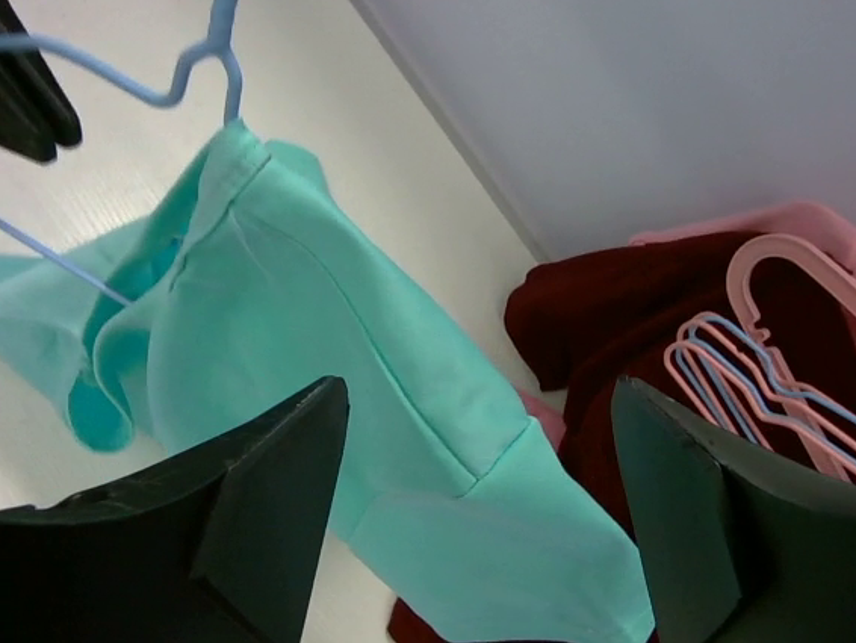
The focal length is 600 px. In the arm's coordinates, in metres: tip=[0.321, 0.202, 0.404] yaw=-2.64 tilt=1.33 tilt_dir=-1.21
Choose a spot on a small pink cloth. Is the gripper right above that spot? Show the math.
Small pink cloth: pixel (812, 223)
Spot straight below the gripper: (410, 424)
Offset right in the image ≈ 0.313 m
Offset up in the image ≈ 0.190 m
Image right, in the arm's axes = (cos(yaw), sin(yaw)) = (cos(-2.64), sin(-2.64)) = (-0.877, -0.481)
Image up, in the arm's axes = (-sin(yaw), cos(yaw)) = (0.481, -0.877)
Move = offset right × image right + offset up × image up = 0.313 × (-0.877, -0.481) + 0.190 × (0.481, -0.877) = (-0.183, -0.317) m
Target = tip + move = (0.321, 0.202) + (-0.183, -0.317) = (0.138, -0.115) m
Length of the move = √((-0.183)² + (-0.317)²) = 0.366 m
Lined up (within 0.02 m)? 0.366 ≥ 0.02, so no
